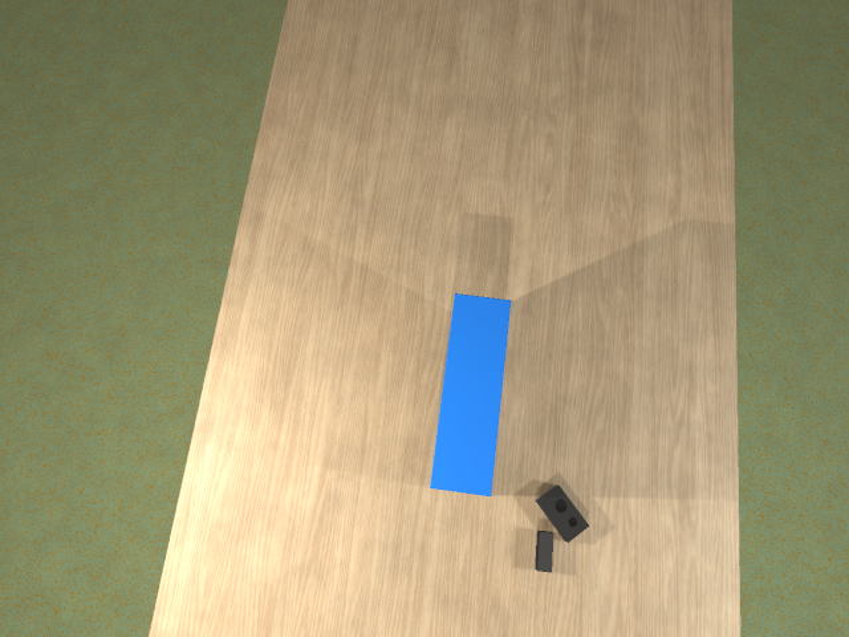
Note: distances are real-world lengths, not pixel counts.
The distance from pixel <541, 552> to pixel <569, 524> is 6 centimeters.
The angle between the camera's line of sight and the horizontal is 75 degrees.
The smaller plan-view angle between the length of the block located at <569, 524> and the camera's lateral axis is 55 degrees.
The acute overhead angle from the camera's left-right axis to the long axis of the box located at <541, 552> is 84 degrees.
